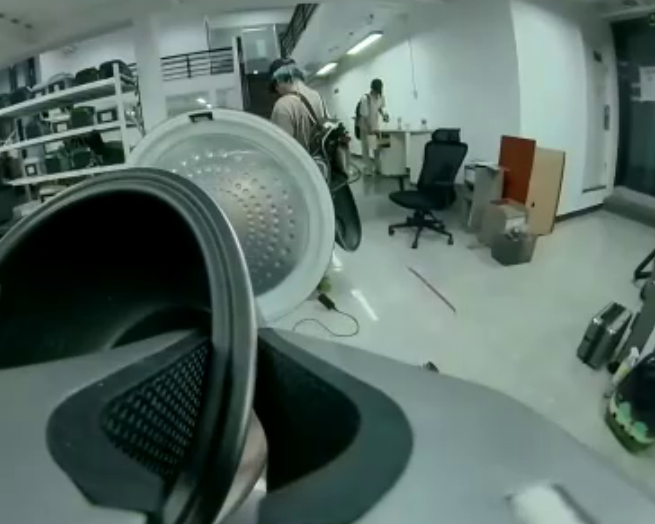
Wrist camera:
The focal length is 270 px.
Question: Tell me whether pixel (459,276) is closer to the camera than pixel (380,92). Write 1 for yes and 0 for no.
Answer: 1

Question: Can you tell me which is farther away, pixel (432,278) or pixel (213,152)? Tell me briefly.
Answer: Probably pixel (432,278).

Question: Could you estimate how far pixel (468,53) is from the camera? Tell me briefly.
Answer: Its depth is about 2.55 meters.

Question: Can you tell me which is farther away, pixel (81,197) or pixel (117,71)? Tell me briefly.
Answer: Pixel (117,71) is more distant.

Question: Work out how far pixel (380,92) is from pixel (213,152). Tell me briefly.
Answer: About 4.49 meters.

